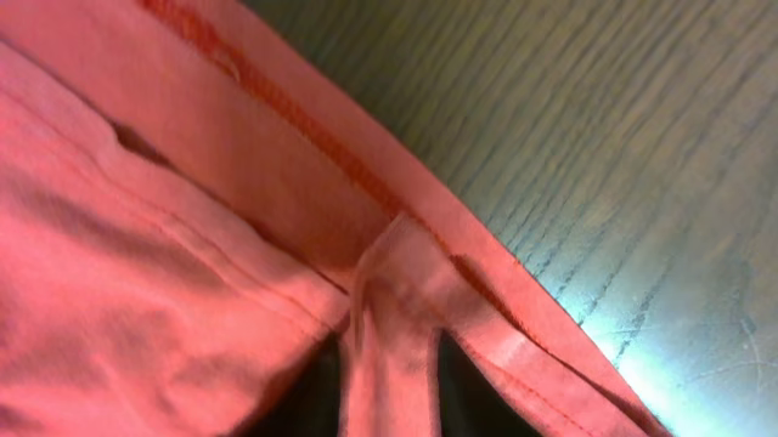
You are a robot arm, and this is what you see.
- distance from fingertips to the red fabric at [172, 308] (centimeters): 7.6
